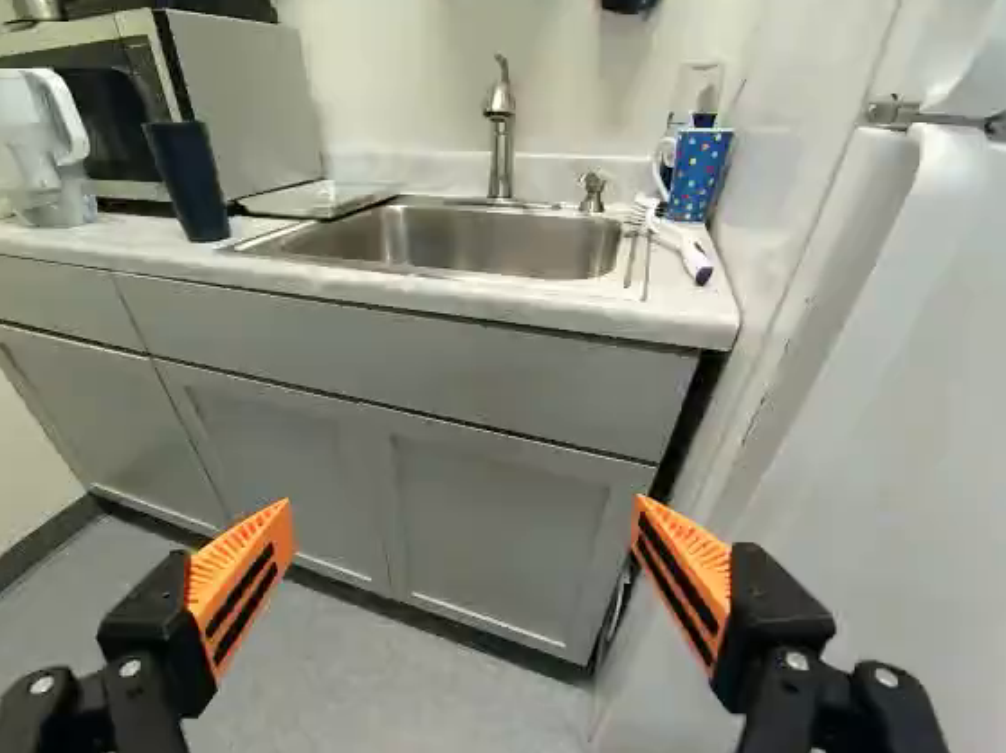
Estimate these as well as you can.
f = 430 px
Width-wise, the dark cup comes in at 7.6 cm.
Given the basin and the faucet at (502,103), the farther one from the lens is the basin.
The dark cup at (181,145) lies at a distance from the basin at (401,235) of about 44.2 cm.
